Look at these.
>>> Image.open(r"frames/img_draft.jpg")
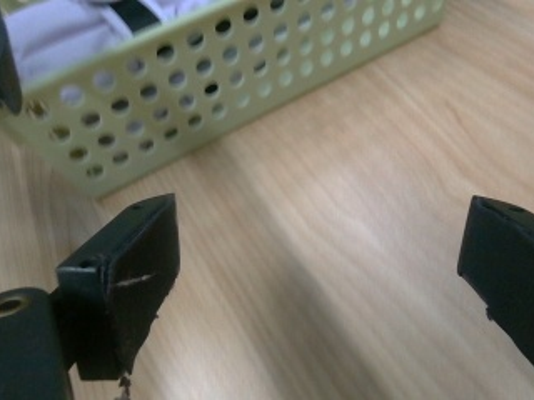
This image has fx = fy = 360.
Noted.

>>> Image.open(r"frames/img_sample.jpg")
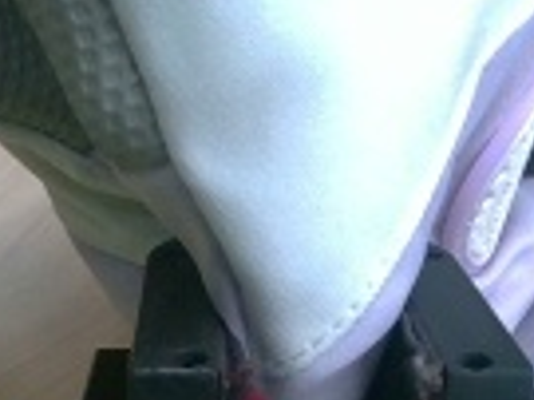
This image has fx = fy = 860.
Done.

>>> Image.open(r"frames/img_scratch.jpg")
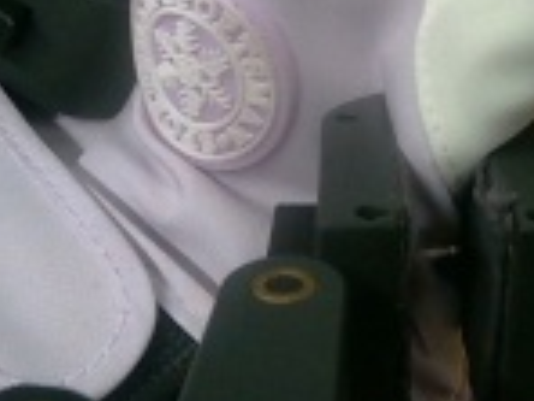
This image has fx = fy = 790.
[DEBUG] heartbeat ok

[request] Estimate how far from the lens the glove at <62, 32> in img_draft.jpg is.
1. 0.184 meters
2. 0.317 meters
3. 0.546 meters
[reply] 1. 0.184 meters
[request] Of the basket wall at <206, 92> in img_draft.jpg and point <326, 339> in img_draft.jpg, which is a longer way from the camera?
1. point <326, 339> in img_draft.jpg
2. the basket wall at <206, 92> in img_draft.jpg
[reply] 2. the basket wall at <206, 92> in img_draft.jpg
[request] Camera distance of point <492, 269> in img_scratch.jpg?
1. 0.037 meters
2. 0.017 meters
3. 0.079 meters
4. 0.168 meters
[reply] 3. 0.079 meters
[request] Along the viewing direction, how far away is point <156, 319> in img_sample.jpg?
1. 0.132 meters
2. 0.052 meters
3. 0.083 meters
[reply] 3. 0.083 meters
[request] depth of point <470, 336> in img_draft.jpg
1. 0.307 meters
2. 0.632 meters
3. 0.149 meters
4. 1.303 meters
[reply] 3. 0.149 meters
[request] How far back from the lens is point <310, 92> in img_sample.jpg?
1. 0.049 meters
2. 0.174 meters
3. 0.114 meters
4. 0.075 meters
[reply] 4. 0.075 meters
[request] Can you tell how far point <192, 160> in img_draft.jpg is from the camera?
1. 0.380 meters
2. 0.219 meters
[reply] 2. 0.219 meters
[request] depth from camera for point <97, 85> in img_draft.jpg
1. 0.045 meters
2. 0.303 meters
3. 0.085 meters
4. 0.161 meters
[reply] 4. 0.161 meters
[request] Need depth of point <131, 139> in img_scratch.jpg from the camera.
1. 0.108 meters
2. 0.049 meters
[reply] 1. 0.108 meters
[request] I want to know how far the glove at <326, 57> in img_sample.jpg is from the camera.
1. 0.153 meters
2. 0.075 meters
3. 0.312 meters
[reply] 2. 0.075 meters
